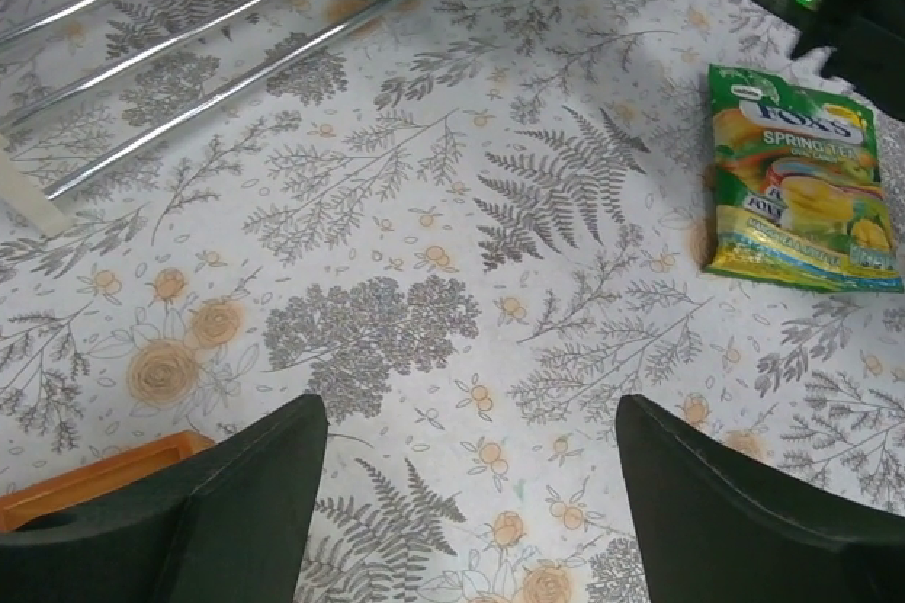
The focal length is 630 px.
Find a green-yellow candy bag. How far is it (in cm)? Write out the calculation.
Pixel: (804, 221)
Endpoints: (716, 177), (879, 180)
Apparent size = √((879 − 716)² + (180 − 177)²) = 163 px
Physical size ≈ 11.7 cm
Distance from the camera = focal length × physical size / apparent size = 630 × 11.7 / 163 = 45.2 cm
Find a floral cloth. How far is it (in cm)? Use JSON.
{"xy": [406, 241], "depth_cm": 40.6}
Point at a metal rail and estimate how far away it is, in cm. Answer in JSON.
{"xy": [175, 122], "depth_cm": 39.0}
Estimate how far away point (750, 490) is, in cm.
8.6
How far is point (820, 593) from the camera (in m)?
0.063
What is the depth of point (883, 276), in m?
0.417
